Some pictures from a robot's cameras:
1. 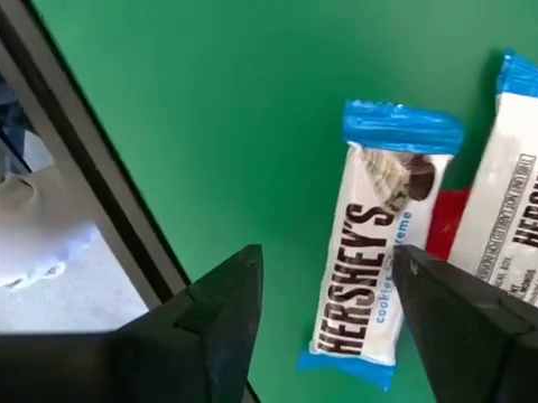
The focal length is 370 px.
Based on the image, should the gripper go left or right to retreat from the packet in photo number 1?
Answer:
left
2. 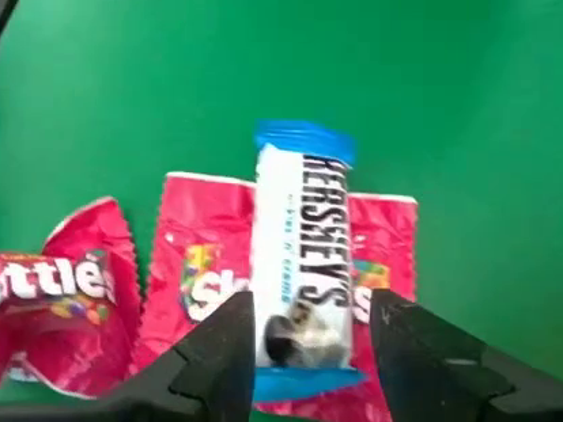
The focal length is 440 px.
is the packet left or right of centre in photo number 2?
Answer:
left
